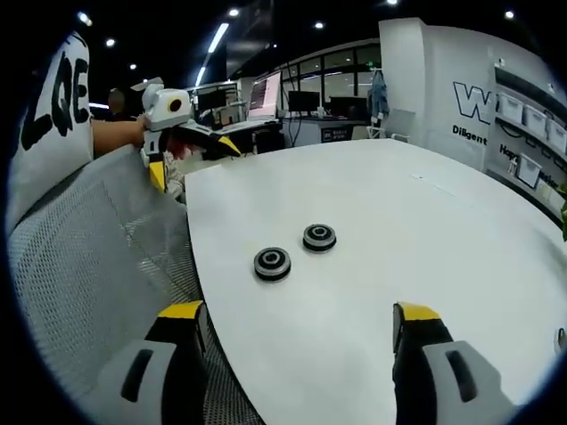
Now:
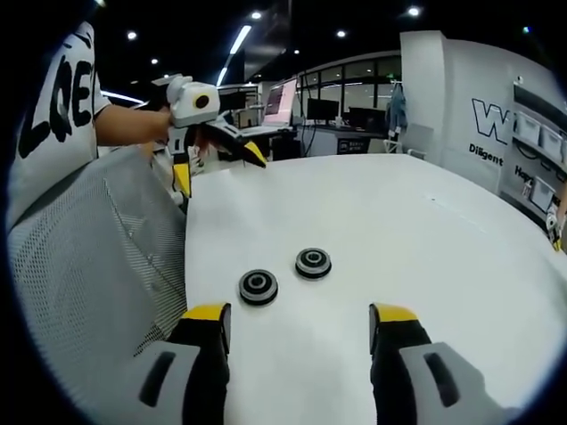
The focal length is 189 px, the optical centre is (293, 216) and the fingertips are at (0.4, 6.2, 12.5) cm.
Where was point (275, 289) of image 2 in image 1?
[289, 263]
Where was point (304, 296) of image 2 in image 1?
[313, 268]
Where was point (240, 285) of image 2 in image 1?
[255, 262]
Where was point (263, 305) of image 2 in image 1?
[278, 279]
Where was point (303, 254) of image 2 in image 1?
[310, 229]
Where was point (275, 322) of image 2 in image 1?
[290, 296]
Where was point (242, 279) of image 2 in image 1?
[256, 256]
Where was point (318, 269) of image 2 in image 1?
[325, 242]
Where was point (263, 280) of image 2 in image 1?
[277, 256]
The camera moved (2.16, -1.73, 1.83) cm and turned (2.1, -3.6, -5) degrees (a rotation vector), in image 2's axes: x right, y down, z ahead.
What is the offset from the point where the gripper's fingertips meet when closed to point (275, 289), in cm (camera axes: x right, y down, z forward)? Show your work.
In image 1: (289, 263)
Lens distortion: small
Corrected for the turn = (289, 263) rotated by (-2.1, 3.6, 5) degrees = (296, 270)
Shift in x = 296 - 275 = 21 px
Pixels from centre = 296 - 293 = 3 px
Depth = (focal length * move right - pixels from centre * move ahead) / shift = (189 * 2.16 - 3 * 1.83) / 21 = (408.24 - 5.49) / 21 = 402.75 / 21 = 19.2 cm
Right of the camera ≈ -1.9 cm
Down from the camera ≈ 7.8 cm
From the fingertips = (right, down, depth) - fingertips = (-1.9, 7.8, 19.2) - (0.4, 6.2, 12.5) = (-2.3, 1.6, 6.7) cm
Is that point where the fingertips would close? no
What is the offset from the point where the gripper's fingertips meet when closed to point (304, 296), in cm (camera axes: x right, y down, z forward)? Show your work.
In image 1: (313, 268)
Lens distortion: too large to triangulate
Depth ≈ 19.9 cm
Right of the camera ≈ 1.2 cm
Down from the camera ≈ 9.0 cm
From the fingertips = (right, down, depth) - fingertips = (1.2, 9.0, 19.9) - (0.4, 6.2, 12.5) = (0.8, 2.8, 7.4) cm
Is that point where the fingertips would close? no
